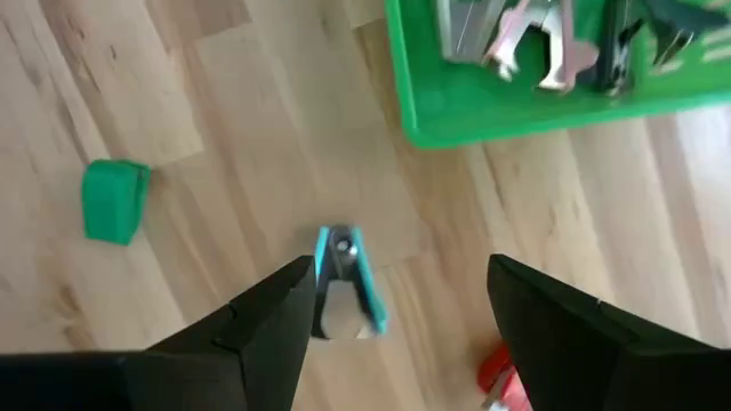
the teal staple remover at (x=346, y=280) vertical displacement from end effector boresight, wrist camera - Down: 4.2 cm
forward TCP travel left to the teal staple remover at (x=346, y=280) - 6.2 cm
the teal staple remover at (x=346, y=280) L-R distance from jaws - Left: 2.3 cm
